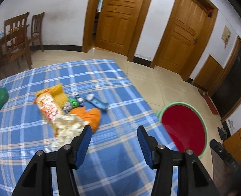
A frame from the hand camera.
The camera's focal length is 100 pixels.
more distant: the snack bag seen at (48, 106) or the crumpled white tissue seen at (67, 129) = The snack bag.
the surface at (88, 134) distance to camera = 10.5 cm.
lens-to-blue plaid table seen at (120, 98) distance = 26.7 cm.
closer: the surface at (116, 174) or the green toy seen at (74, 103) = The surface at (116, 174).
larger camera distance the surface at (186, 95) or the orange wrapper seen at (90, 116) = The surface at (186, 95).
camera-to-surface at (140, 88) distance = 127.3 cm.
3D dist the green toy seen at (74, 103) to the snack bag seen at (48, 106) = 5.9 cm.
